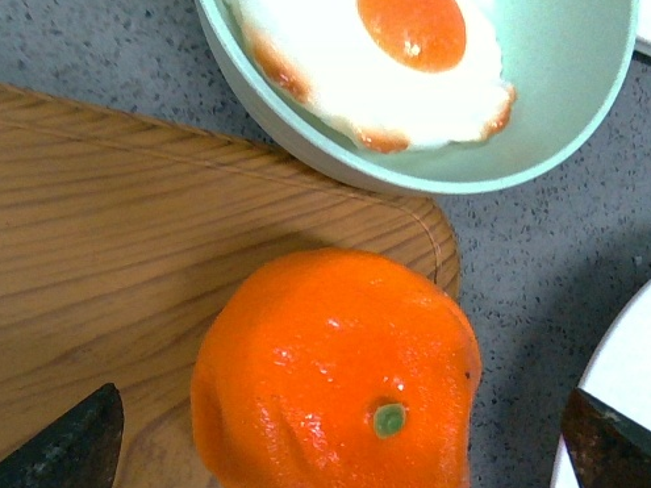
Seen in this image, does the gripper lie right or left of the plate seen at column 647, row 371? Left.
To get the orange seen at column 337, row 371 over to the plate seen at column 647, row 371, would it have to move closer to the camera or farther from the camera? Farther.
Compared with the plate seen at column 647, row 371, which side is the orange seen at column 337, row 371 on in the image, left or right? Left.
